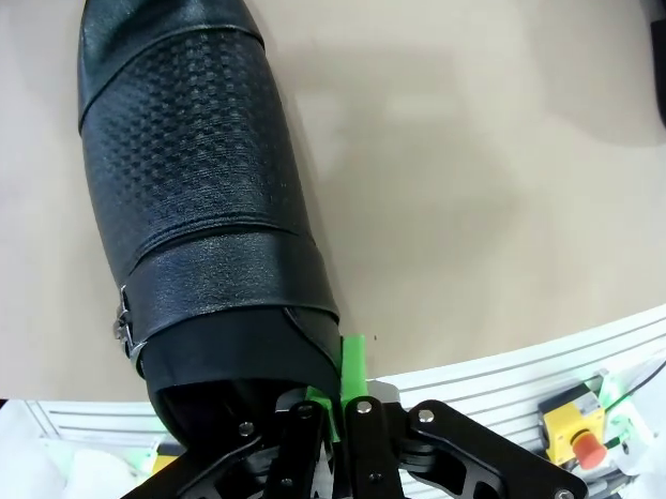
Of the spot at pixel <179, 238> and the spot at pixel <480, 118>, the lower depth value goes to the spot at pixel <179, 238>.
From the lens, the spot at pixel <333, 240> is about 19.1 cm away.
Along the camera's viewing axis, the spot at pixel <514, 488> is 7.1 cm out.
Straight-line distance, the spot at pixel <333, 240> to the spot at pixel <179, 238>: 9.5 cm.
